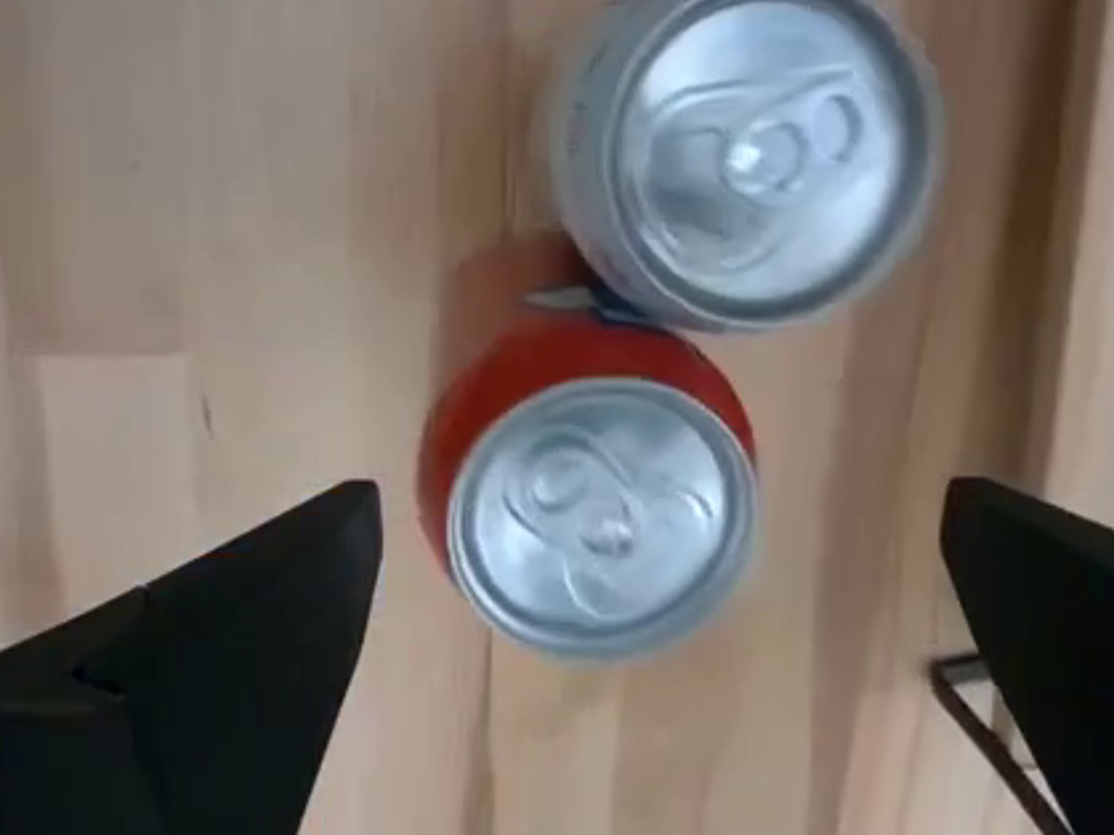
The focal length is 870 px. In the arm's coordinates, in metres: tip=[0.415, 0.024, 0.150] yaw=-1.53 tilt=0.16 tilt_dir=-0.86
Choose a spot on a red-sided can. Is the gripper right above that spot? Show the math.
Red-sided can: pixel (588, 485)
Going straight down, the gripper lands at: (629, 414)
Offset right in the image ≈ -0.007 m
Offset up in the image ≈ -0.013 m
Image right, in the arm's axes = (cos(yaw), sin(yaw)) = (cos(-1.53), sin(-1.53)) = (0.041, -0.999)
Image up, in the arm's axes = (-sin(yaw), cos(yaw)) = (0.999, 0.041)
Move = offset right * image right + offset up * image up = -0.007 * (0.041, -0.999) + (-0.013) * (0.999, 0.041) = (-0.013, 0.006) m
Goal = tip + move = (0.415, 0.024) + (-0.013, 0.006) = (0.402, 0.030) m
Length of the move = sqrt((-0.013)^2 + 0.006^2) = 0.014 m
Lined up (within 0.02 m)? 0.014 < 0.02, so yes
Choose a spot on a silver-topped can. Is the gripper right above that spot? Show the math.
Silver-topped can: pixel (743, 105)
Going straight down, the gripper lands at: (629, 414)
Offset right in the image ≈ 0.017 m
Offset up in the image ≈ 0.049 m
Image right, in the arm's axes = (cos(yaw), sin(yaw)) = (cos(-1.53), sin(-1.53)) = (0.041, -0.999)
Image up, in the arm's axes = (-sin(yaw), cos(yaw)) = (0.999, 0.041)
Move = offset right * image right + offset up * image up = 0.017 * (0.041, -0.999) + 0.049 * (0.999, 0.041) = (0.050, -0.015) m
Goal = tip + move = (0.415, 0.024) + (0.050, -0.015) = (0.465, 0.009) m
Length of the move = sqrt(0.050^2 + (-0.015)^2) = 0.052 m
Lined up (within 0.02 m)? 0.052 >= 0.02, so no
